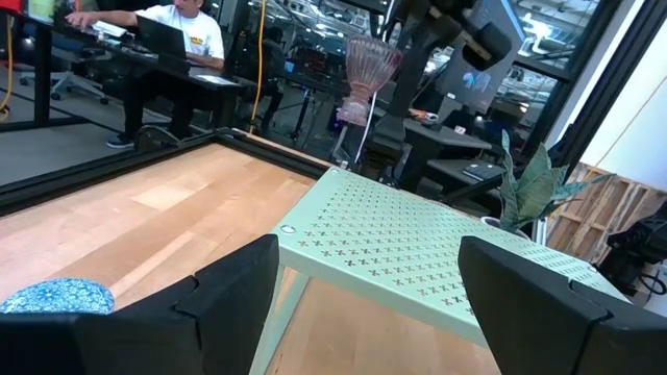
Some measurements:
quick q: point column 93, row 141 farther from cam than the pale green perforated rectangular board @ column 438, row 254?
yes

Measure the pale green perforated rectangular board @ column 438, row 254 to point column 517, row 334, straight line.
0.20 m

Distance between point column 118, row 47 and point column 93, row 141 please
0.94 m

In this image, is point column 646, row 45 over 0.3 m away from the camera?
yes

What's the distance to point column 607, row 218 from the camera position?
2.36 m

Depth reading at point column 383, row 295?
0.20 m

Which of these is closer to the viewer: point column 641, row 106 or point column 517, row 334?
point column 517, row 334

